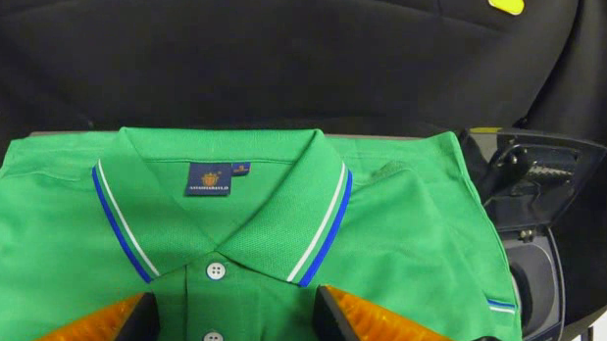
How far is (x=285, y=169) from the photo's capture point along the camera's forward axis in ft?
0.688

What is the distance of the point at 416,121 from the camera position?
858 mm

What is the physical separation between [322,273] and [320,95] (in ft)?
2.045

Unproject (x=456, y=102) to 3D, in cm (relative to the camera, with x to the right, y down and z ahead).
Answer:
(44.6, -21.5, 82.9)

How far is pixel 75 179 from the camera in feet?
0.611

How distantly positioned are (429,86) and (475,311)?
74.1 cm

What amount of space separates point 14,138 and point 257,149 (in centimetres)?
81.7

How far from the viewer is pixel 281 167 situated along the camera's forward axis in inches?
8.29

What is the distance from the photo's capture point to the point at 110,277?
5.54 inches

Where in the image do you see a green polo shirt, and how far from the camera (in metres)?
(230,243), 0.163 metres

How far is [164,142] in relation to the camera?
0.209 metres

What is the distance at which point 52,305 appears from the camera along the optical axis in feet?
0.386

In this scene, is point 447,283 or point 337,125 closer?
point 447,283

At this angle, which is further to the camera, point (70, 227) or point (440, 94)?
point (440, 94)

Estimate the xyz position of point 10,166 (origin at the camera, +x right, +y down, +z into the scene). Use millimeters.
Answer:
(-234, -4, 180)

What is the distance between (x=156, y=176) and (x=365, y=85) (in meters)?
0.638

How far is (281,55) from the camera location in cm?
62.6

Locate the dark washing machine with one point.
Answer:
(534,272)

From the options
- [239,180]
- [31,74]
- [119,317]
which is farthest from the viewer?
[31,74]
